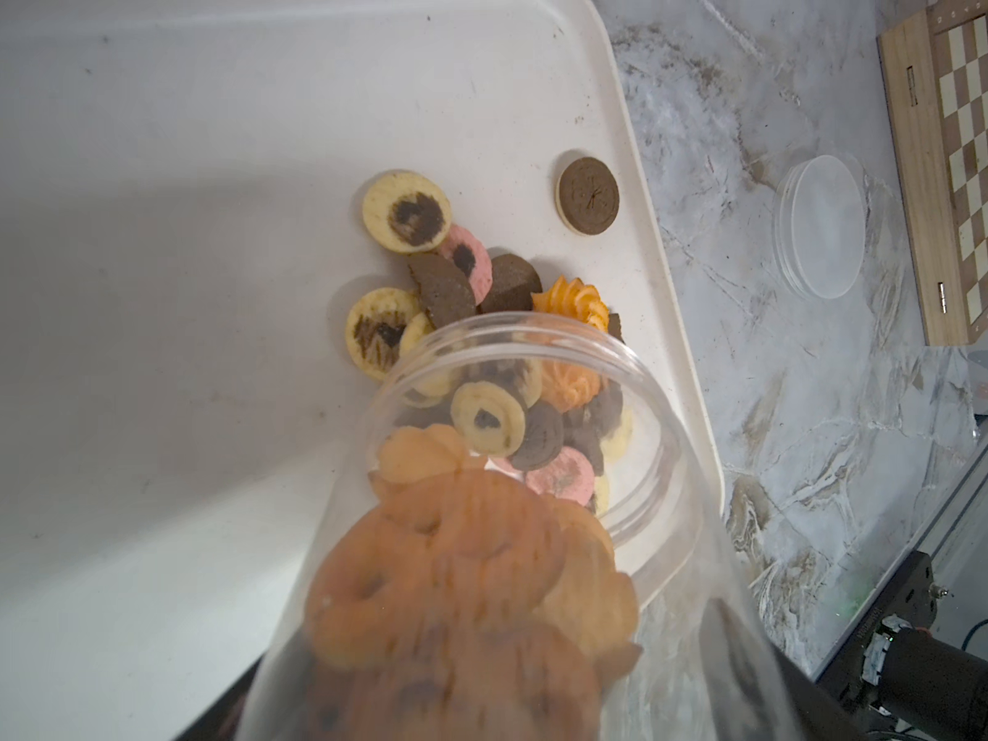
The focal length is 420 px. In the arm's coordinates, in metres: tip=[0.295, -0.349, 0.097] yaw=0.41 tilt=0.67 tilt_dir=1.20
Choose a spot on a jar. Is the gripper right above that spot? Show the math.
Jar: at (518, 595)
Going straight down, the gripper lands at: (429, 522)
Offset right in the image ≈ -0.019 m, ignoring height (the point only appears right of the landing spot because of the viewpoint)
Offset up in the image ≈ 0.024 m, ignoring height (the point only appears below the landing spot because of the viewpoint)
Image right, in the arm's axes = (cos(yaw), sin(yaw)) = (cos(0.41), sin(0.41)) = (0.917, 0.399)
Image up, in the arm's axes = (-sin(yaw), cos(yaw)) = (-0.399, 0.917)
Move = offset right · image right + offset up · image up = -0.019 · (0.917, 0.399) + 0.024 · (-0.399, 0.917) = (-0.027, 0.014) m
Target = tip + move = (0.295, -0.349) + (-0.027, 0.014) = (0.268, -0.335) m
Distance to move = √((-0.027)² + 0.014²) = 0.030 m
Lined up (within 0.02 m)? 0.030 ≥ 0.02, so no
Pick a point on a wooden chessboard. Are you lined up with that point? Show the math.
Wooden chessboard: at (938, 50)
Going straight down, the gripper lands at: (429, 522)
Offset right in the image ≈ 0.347 m
Offset up in the image ≈ 0.265 m
Image right, in the arm's axes = (cos(yaw), sin(yaw)) = (cos(0.41), sin(0.41)) = (0.917, 0.399)
Image up, in the arm's axes = (-sin(yaw), cos(yaw)) = (-0.399, 0.917)
Move = offset right · image right + offset up · image up = 0.347 · (0.917, 0.399) + 0.265 · (-0.399, 0.917) = (0.212, 0.381) m
Target = tip + move = (0.295, -0.349) + (0.212, 0.381) = (0.507, 0.032) m
Distance to move = √(0.212² + 0.381²) = 0.436 m
Lined up (within 0.02 m)? 0.436 ≥ 0.02, so no
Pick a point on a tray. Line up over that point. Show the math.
Tray: at (164, 142)
Going straight down, the gripper lands at: (429, 522)
Offset right in the image ≈ -0.078 m
Offset up in the image ≈ 0.117 m
Image right, in the arm's axes = (cos(yaw), sin(yaw)) = (cos(0.41), sin(0.41)) = (0.917, 0.399)
Image up, in the arm's axes = (-sin(yaw), cos(yaw)) = (-0.399, 0.917)
Move = offset right · image right + offset up · image up = -0.078 · (0.917, 0.399) + 0.117 · (-0.399, 0.917) = (-0.118, 0.076) m
Target = tip + move = (0.295, -0.349) + (-0.118, 0.076) = (0.177, -0.273) m
Distance to move = √((-0.118)² + 0.076²) = 0.140 m
Lined up before the move (within 0.02 m)? 0.140 ≥ 0.02, so no
